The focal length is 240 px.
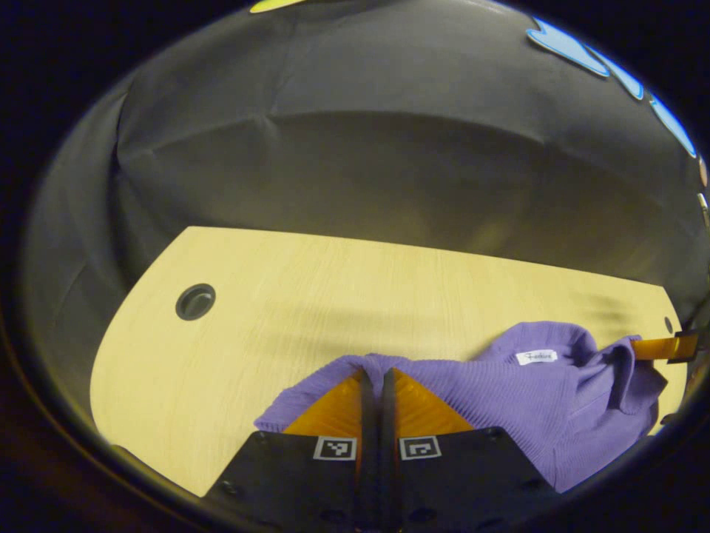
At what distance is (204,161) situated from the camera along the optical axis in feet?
0.86

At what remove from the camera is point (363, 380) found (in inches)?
4.69

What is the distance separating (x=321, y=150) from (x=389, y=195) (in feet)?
0.32

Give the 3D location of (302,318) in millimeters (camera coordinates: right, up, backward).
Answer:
(-55, -60, -233)

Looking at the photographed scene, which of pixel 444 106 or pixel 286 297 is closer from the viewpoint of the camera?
pixel 444 106

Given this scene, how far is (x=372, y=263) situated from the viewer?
29.3cm

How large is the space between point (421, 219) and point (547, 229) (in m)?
0.17

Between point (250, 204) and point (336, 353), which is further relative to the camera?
point (250, 204)

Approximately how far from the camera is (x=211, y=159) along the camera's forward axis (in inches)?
10.16

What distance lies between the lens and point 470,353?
200 mm

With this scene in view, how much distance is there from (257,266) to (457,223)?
0.846 ft

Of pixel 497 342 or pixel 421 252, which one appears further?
pixel 421 252

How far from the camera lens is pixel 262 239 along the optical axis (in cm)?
32.7

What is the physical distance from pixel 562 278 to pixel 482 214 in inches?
7.61

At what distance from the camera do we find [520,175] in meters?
0.20

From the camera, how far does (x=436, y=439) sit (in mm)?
56

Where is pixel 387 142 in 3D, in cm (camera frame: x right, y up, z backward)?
(3.1, 14.5, -21.1)

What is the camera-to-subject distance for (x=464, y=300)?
0.25 meters

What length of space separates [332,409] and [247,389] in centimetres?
13.3

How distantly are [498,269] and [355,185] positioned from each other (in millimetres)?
226

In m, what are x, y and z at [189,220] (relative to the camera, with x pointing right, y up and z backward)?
(-0.310, 0.099, -0.356)
